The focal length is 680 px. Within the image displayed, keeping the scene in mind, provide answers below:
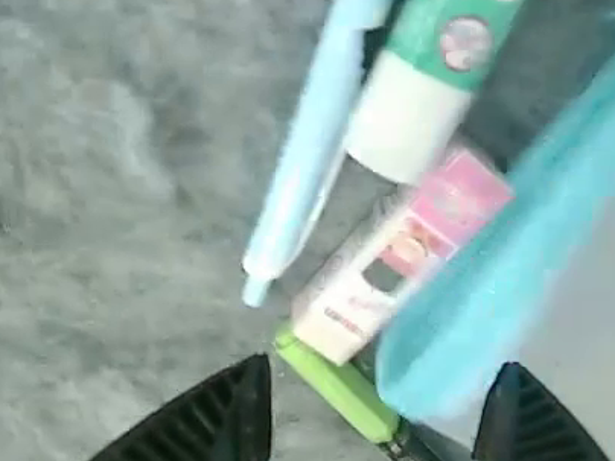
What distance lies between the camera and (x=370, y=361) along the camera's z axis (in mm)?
176

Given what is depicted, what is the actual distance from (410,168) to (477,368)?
0.186 ft

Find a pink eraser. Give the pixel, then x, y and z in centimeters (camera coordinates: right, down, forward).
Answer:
(399,254), at (2.0, 0.5, 15.1)

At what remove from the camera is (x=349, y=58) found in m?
0.14

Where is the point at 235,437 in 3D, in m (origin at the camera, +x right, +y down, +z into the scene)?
(-0.012, 0.035, 0.116)

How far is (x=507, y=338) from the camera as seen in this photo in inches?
6.82

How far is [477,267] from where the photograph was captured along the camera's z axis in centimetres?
15.1

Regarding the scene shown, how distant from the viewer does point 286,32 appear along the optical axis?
0.14m

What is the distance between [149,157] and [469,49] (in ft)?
0.24

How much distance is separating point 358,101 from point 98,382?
10.4 cm

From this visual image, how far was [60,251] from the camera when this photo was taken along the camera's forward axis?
6.60 inches

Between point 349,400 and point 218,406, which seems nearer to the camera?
point 218,406

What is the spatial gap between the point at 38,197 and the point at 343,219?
71 mm

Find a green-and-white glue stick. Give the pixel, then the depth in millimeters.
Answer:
[452,28], 129 millimeters

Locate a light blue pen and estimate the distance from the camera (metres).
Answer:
(323, 104), 0.146 metres

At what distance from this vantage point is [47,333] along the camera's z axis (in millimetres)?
178

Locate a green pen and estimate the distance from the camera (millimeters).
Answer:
(338, 384), 170 millimeters

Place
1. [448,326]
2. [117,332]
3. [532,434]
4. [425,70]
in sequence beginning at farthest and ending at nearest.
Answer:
1. [117,332]
2. [448,326]
3. [425,70]
4. [532,434]

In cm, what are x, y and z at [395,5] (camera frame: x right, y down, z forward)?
(1.8, -4.5, 14.1)

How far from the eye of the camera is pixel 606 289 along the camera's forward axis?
0.17 metres

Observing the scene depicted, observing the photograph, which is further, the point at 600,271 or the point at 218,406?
the point at 600,271
